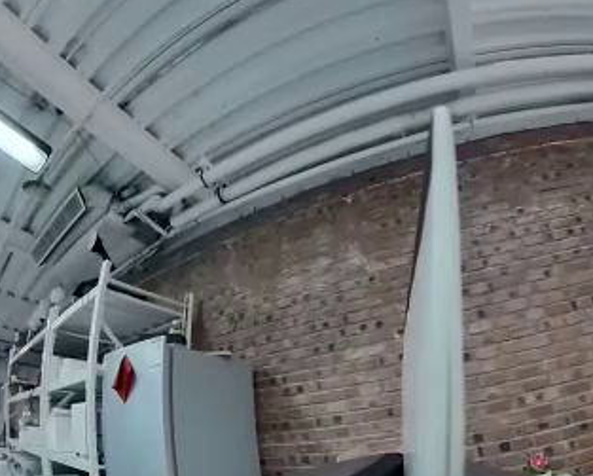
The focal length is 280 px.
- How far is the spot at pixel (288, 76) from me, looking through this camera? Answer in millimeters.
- 1706 mm
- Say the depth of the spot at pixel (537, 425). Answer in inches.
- 26.4 in
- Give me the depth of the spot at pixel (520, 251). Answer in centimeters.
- 105.1 cm
